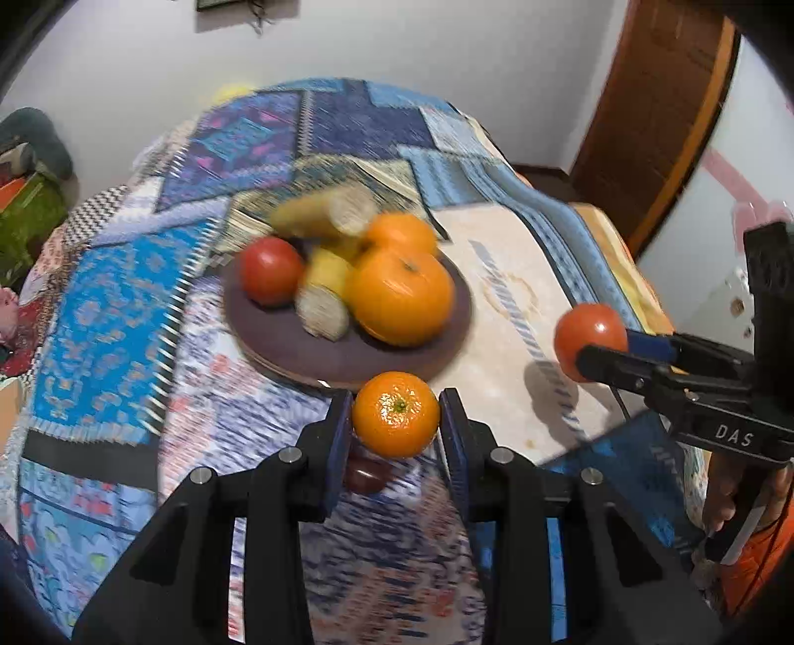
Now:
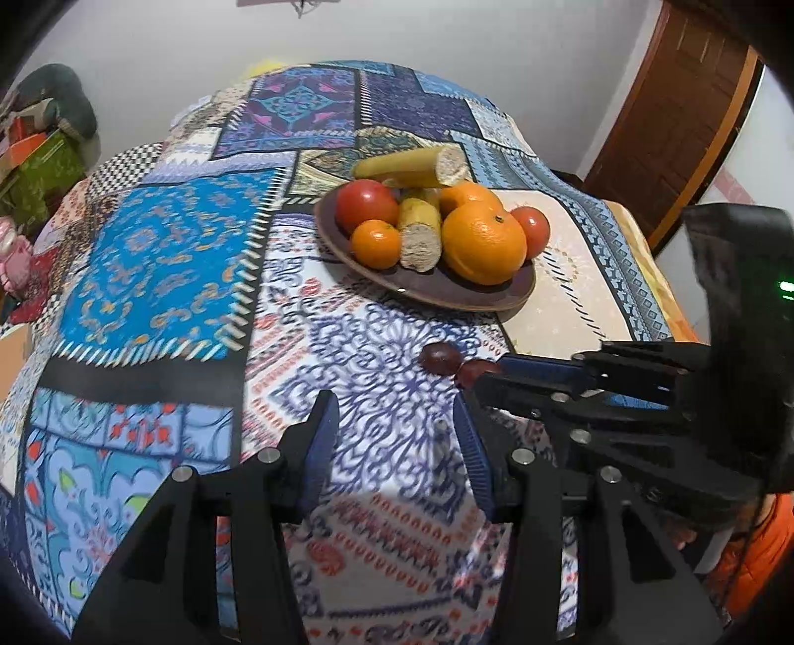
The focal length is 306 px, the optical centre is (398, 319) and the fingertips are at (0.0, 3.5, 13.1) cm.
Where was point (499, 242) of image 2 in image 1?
[410, 297]
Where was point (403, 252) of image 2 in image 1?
[306, 318]
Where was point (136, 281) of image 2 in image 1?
[83, 359]
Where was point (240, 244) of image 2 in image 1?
[161, 318]
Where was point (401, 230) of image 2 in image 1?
[301, 295]
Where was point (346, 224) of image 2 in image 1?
[249, 290]
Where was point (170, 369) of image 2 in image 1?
[107, 451]
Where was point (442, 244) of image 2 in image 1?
[346, 306]
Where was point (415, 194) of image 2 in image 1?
[326, 244]
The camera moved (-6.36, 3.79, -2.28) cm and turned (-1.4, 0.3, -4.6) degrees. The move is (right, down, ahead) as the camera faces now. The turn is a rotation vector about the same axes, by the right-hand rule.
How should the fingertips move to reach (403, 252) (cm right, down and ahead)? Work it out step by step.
In image 1: (306, 318)
Lens distortion: small
Without the rotation = (306, 318) rotated by (1.4, -0.3, 4.6) degrees = (305, 303)
Disparity in x = 305 − 403 = -98 px
Pixels from centre = 305 − 398 = -93 px
Depth = (focal length × move right − pixels from centre × move ahead) ÷ disparity = (306 × (-6.36) − (-93) × (-2.28)) ÷ (-98) = (-1946.16 − 212.04) ÷ (-98) = -2158.2 ÷ (-98) = 22.0 cm
Right of the camera = (x − centre x) × depth ÷ focal length = (403 − 398) × 22.0 ÷ 306 = 0.4 cm
Down from the camera = (y − centre y) × depth ÷ focal length = (252 − 319) × 22.0 ÷ 306 = -4.8 cm
From the fingertips = (right, down, depth) − fingertips = (0.4, -4.8, 22.0) − (0.0, 3.5, 13.1) = (0.4, -8.3, 8.9) cm
Between the fingers? no
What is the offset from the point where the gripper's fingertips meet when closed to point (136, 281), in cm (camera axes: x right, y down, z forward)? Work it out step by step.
In image 1: (83, 359)
Lens distortion: too large to triangulate
Estimated depth ≈ 17.1 cm
Right of the camera ≈ -20.4 cm
Down from the camera ≈ -3.0 cm
From the fingertips = (right, down, depth) − fingertips = (-20.4, -3.0, 17.1) − (0.0, 3.5, 13.1) = (-20.4, -6.5, 4.0) cm
Between the fingers? no
